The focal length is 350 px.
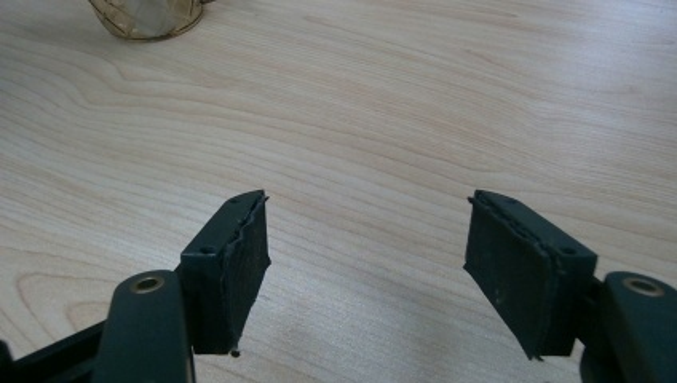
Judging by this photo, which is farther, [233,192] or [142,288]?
[233,192]

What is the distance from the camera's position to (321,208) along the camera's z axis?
0.506ft

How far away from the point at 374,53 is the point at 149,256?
0.173 metres

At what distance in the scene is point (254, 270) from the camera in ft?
0.298

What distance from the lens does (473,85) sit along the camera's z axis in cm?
20.1

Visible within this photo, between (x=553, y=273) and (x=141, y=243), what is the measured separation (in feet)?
0.484

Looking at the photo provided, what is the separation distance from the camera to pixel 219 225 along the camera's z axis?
0.263 feet

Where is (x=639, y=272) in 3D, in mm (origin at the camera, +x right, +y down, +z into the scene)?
(118, 31, 134)

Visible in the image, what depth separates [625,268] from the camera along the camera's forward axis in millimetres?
135

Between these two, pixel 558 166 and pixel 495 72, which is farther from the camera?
pixel 495 72

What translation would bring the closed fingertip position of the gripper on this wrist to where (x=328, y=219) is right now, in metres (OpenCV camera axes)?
(-0.013, 0.003, 0.038)

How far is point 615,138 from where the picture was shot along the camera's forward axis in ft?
0.576

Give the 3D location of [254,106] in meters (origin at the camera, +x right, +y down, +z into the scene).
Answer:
(-0.046, -0.049, 0.195)

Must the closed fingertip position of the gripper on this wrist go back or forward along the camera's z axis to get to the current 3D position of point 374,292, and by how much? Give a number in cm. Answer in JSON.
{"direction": "forward", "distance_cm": 1.9}

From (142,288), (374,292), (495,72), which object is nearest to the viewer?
(142,288)

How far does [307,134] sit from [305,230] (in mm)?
57

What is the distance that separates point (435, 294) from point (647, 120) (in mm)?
157

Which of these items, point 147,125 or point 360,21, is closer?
point 147,125

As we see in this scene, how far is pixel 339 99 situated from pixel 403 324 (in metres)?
0.125

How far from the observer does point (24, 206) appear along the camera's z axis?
0.518 ft

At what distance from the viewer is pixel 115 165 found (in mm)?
171

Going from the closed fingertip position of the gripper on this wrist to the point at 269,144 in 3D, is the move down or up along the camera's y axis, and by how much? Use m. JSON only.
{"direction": "up", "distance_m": 0.033}

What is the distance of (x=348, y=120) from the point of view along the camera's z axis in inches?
7.34

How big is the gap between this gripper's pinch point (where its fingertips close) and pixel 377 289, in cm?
3.6

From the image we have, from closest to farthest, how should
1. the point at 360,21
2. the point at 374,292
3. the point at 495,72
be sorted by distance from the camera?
the point at 374,292
the point at 495,72
the point at 360,21

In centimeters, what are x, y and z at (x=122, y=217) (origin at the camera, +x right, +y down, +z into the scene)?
(-9.6, 1.1, 15.3)

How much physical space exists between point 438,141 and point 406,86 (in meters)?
0.045
